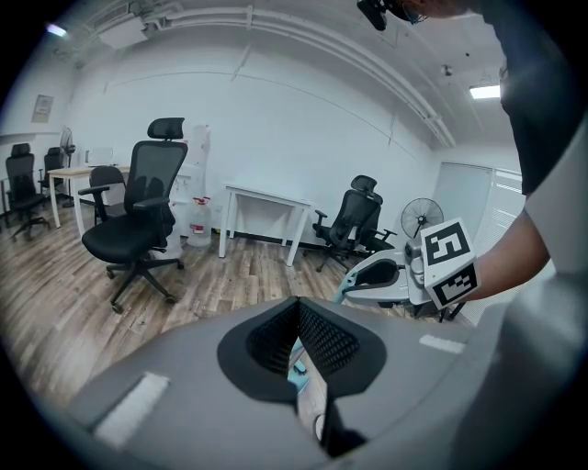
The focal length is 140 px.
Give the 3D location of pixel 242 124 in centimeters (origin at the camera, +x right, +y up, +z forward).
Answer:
(-59.2, 122.9, 127.6)

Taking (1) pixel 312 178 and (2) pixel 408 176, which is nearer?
(1) pixel 312 178

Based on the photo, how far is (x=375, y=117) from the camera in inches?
58.15

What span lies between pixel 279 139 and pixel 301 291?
1.638 metres

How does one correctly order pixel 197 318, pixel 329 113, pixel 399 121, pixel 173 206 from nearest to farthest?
pixel 197 318, pixel 173 206, pixel 329 113, pixel 399 121

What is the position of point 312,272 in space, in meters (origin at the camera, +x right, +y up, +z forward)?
(0.204, -0.440, 1.522)

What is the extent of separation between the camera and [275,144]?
4.717ft

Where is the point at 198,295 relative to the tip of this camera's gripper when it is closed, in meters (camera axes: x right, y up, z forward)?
(-0.695, -0.394, 0.725)

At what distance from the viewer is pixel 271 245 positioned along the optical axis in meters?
1.825

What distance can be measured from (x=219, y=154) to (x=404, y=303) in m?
1.865

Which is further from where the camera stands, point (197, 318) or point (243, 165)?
point (243, 165)

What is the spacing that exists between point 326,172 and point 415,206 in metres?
1.696

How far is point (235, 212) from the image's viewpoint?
5.260 feet

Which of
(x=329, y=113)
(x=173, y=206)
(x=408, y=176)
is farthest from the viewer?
(x=408, y=176)

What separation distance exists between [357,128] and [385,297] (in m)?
2.139

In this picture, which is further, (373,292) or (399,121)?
(399,121)

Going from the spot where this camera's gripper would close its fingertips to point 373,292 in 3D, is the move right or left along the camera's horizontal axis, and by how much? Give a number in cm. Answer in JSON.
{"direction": "right", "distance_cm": 10.4}

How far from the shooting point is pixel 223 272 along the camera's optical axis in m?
1.131

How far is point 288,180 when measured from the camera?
1623 mm

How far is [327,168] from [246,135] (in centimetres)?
104.8

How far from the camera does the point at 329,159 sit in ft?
5.282

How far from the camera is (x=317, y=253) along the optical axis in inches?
77.32

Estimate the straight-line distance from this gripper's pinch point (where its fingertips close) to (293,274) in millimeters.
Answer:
1328

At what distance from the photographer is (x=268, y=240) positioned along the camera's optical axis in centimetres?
186.6

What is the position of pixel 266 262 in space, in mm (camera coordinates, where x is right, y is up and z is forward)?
(-297, -321, 1452)

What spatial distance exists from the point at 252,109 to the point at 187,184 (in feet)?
3.575

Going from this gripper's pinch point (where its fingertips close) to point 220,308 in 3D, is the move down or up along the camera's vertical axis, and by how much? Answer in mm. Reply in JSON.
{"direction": "down", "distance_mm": 462}
